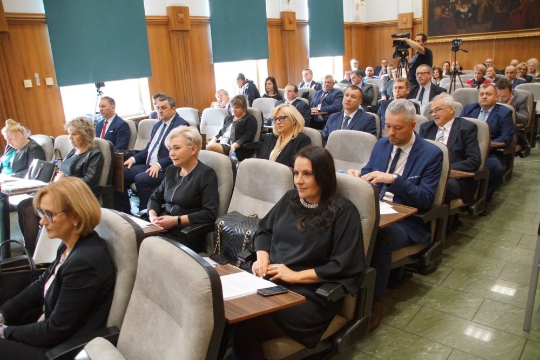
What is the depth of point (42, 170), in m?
3.377
